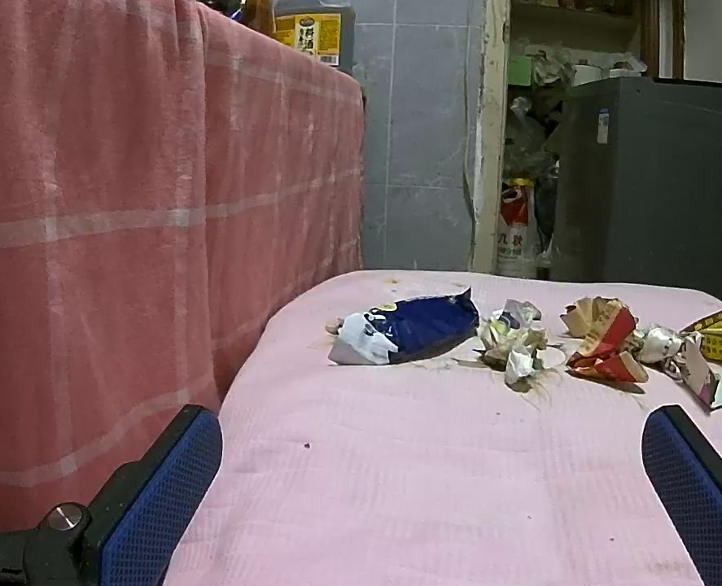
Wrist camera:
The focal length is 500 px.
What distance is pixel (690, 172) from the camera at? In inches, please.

~43.4 in

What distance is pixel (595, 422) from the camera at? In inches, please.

~9.9 in

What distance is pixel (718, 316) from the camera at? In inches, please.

~13.1 in

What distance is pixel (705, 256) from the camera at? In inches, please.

~45.7 in

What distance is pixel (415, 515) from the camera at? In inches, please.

~8.1 in

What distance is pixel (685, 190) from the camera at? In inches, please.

~44.0 in

